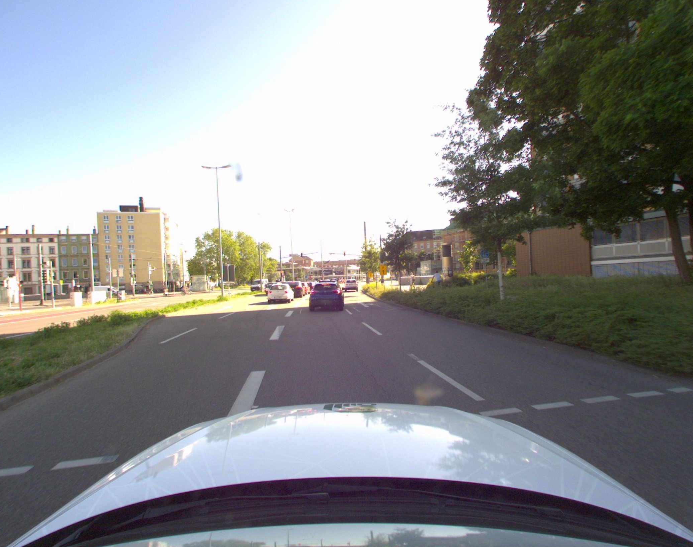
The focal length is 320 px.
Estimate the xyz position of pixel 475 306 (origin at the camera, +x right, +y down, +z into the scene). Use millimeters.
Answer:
(4005, 1028, 10079)

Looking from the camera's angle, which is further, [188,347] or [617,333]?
[188,347]

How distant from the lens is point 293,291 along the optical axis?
84.3 feet

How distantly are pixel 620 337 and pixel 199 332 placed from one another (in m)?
10.7

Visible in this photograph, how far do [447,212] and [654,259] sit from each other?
66.8 ft

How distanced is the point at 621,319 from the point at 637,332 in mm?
501

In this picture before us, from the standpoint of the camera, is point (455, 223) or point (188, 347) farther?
point (455, 223)

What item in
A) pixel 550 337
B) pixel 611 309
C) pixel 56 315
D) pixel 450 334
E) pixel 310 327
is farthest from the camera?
pixel 56 315

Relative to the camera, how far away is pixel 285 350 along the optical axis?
7.18 meters

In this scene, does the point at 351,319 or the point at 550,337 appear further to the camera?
the point at 351,319

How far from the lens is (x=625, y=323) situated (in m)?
5.69

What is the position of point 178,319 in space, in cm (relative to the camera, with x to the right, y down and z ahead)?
(-733, 200, 1411)

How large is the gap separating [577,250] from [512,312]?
22.9m

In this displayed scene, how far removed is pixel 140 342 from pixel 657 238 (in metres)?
29.7

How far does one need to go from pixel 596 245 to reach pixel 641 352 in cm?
2471

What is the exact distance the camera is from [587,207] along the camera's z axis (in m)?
13.4

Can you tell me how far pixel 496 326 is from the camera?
9.06m

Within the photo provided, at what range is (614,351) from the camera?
5.59 meters

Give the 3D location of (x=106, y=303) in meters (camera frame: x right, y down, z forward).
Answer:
(-22.29, 2.75, 29.94)

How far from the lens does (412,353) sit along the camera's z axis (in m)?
6.67

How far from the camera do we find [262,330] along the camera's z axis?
1031 centimetres

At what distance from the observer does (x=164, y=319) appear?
14506 mm

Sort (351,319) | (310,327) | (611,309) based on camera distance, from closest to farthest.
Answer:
(611,309)
(310,327)
(351,319)
